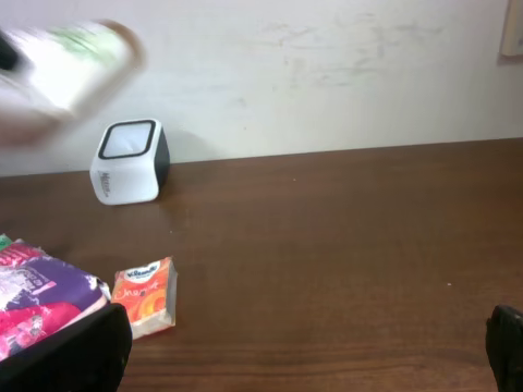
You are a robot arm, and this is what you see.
<question>how far is the orange box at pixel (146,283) off the gripper centerline, left or right?</question>
<answer>Left by 14.7cm</answer>
<question>Ignoring left-right and up-down, how far ahead of the fingers along the approach axis is the orange box?</question>
<answer>18.9cm</answer>
